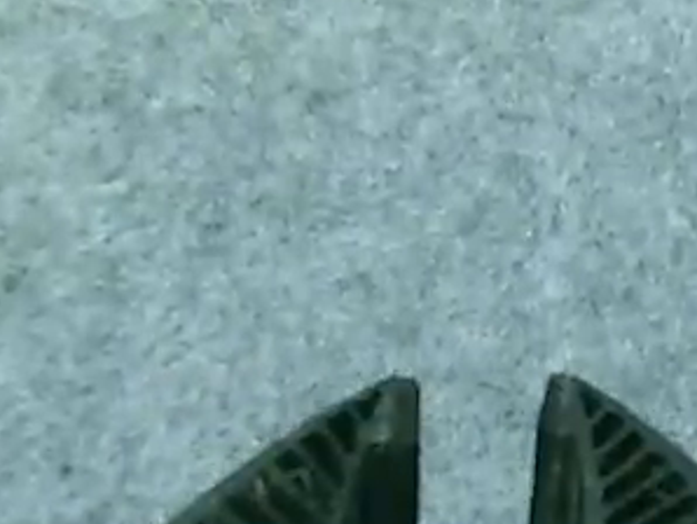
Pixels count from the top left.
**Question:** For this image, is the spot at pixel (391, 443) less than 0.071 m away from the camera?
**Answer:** No.

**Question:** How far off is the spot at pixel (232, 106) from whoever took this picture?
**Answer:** 0.163 m.

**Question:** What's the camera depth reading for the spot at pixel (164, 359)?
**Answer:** 0.154 m.

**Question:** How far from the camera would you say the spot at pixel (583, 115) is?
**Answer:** 0.163 m.

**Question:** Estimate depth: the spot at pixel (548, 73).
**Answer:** 0.165 m.

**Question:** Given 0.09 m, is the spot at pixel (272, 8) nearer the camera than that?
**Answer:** No.

